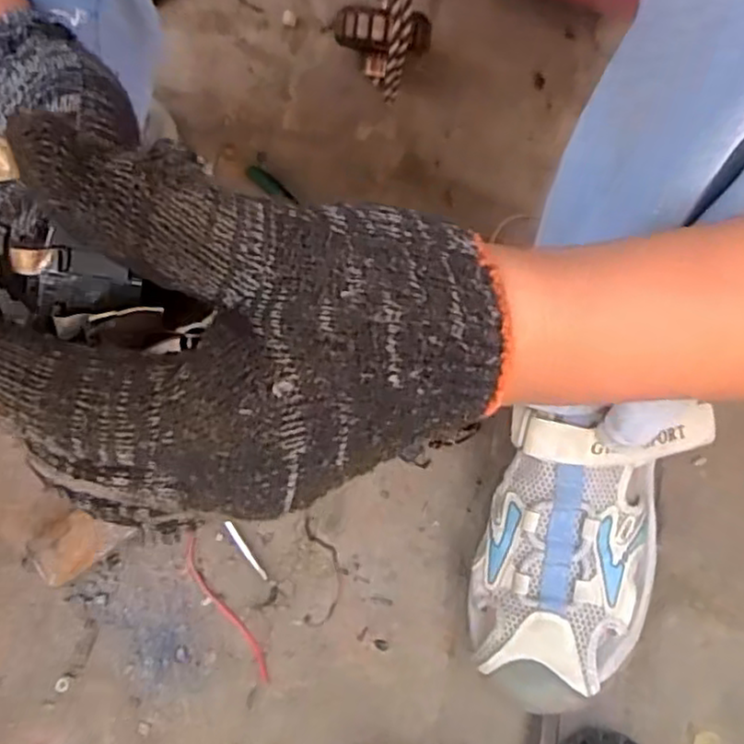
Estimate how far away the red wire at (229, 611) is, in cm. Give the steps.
Opposite edges: (186, 544), (268, 682)
Real size ~ 10.8 cm
Apparent size = sqrt((268 - 186)**2 + (682 - 544)**2) = 161 px
Focal length ~ 690 px
Distance = focal length * real size / apparent size = 690 * 10.8 / 161 = 46.3 cm
